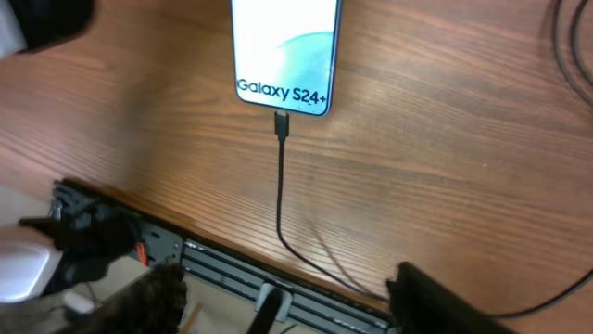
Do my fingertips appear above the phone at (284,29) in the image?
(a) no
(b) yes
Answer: a
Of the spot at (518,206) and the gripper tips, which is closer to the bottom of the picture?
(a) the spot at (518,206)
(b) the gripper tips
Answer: b
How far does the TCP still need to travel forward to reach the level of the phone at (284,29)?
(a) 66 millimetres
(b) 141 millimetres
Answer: b
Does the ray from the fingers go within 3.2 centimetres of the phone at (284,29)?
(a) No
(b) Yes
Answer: a
